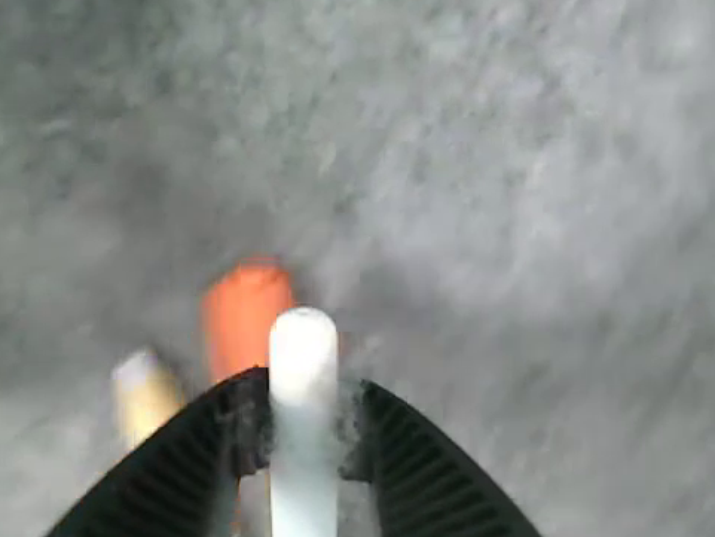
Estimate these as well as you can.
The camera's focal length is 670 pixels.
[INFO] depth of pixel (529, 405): 15 cm
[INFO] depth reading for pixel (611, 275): 13 cm
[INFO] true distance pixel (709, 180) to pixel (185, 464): 10 cm
